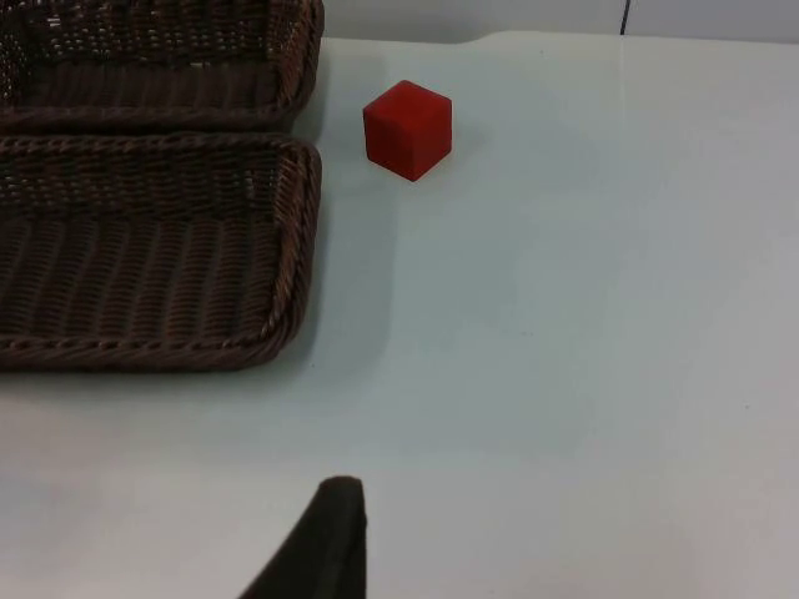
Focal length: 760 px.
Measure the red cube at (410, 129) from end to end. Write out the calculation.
Physical size ≈ 8.0 cm
Endpoints: (364, 107), (451, 150)
Apparent size = √((451 - 364)² + (150 - 107)²) = 97 px
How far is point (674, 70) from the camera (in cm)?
67.8
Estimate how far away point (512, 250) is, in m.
0.542
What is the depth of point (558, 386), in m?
0.465
